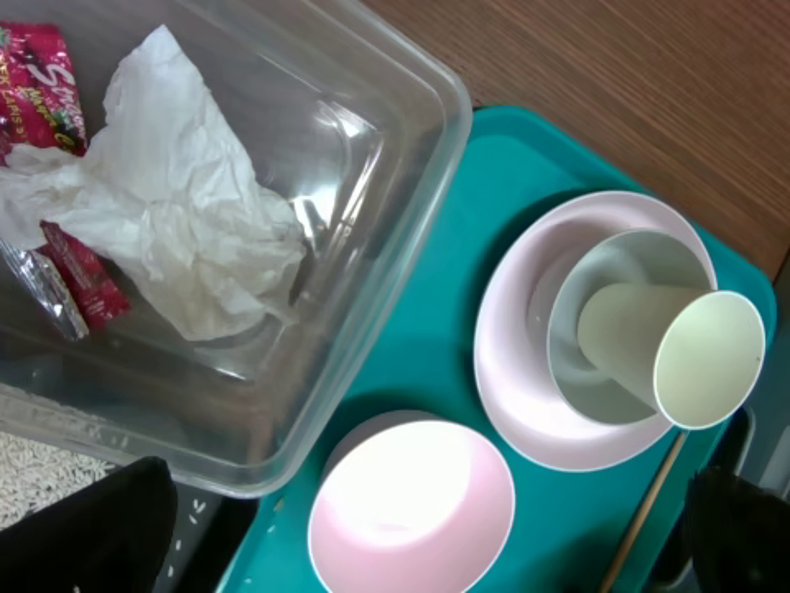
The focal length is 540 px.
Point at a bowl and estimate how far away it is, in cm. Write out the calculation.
Position in the image: (415, 501)
Edge pixels: (315, 501), (514, 501)
Span in pixels = 514 - 315 = 199 px
True span ≈ 11.6 cm
Depth = focal length × true span / span in pixels = 540 × 11.6 / 199 = 31.5 cm
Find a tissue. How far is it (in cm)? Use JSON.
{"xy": [162, 200], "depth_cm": 24.0}
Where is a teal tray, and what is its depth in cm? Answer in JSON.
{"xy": [527, 167], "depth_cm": 33.3}
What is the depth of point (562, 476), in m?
0.385
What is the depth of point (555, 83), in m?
0.331
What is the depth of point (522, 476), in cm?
37.3
